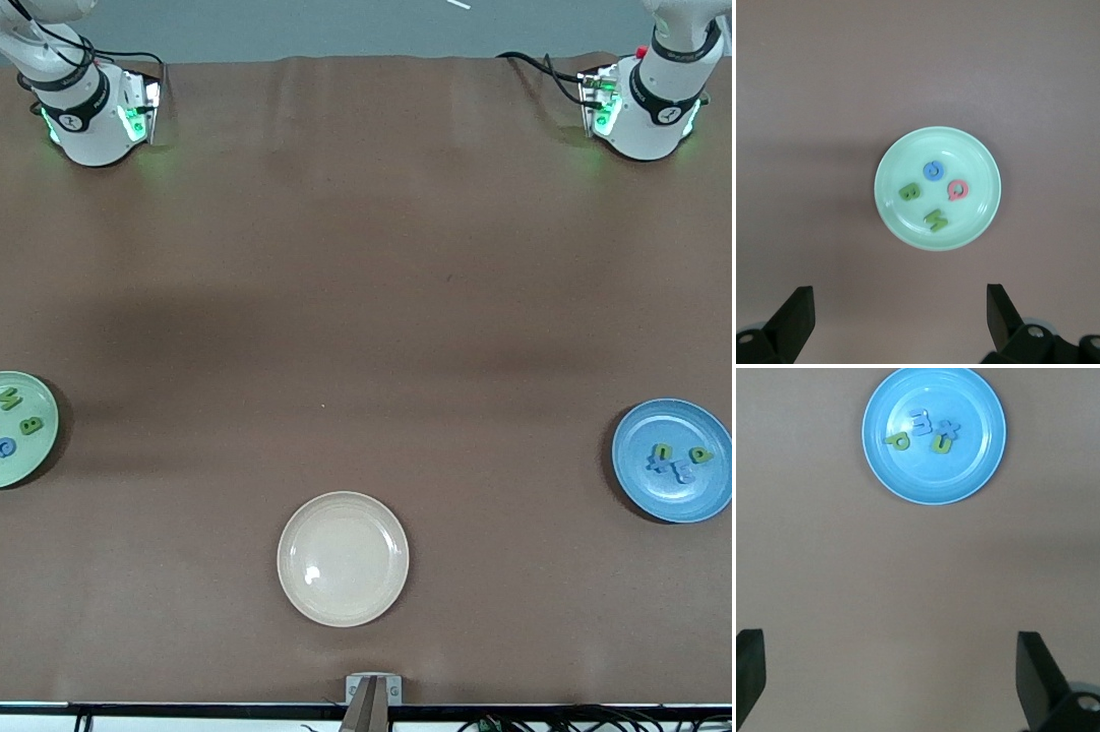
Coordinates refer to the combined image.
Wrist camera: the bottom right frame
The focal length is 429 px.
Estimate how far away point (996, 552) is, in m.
0.631
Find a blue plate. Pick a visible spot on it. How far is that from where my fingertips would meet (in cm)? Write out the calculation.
Where the fingertips would meet: at (889, 655), depth ≈ 16.4 cm
Blue plate: at (892, 474), depth ≈ 61.6 cm
Ahead = object depth - fingertip depth = 61.6 - 16.4 = 45.2 cm
Right of the fingertips ≈ -2.6 cm
Down from the fingertips ≈ -9.0 cm
Straight-line distance = √(ahead² + right² + down²) = √(45.2² + (-2.6)² + (-9.0)²) = 46.2 cm
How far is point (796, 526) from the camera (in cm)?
64.3
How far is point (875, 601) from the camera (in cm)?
64.9
